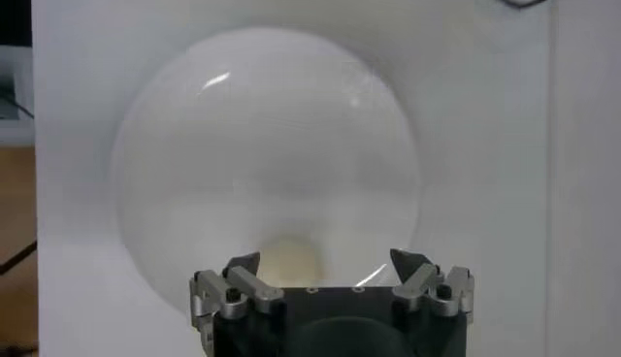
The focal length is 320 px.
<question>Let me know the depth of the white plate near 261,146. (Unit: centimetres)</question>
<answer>33.8 cm</answer>
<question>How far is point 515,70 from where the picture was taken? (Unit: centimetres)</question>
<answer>41.0 cm</answer>
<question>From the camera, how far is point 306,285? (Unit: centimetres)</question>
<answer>35.5 cm</answer>
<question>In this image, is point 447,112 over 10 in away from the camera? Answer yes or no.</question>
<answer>yes</answer>
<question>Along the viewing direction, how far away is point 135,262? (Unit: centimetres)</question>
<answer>31.3 cm</answer>
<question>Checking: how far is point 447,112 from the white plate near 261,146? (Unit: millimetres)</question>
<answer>232 mm</answer>
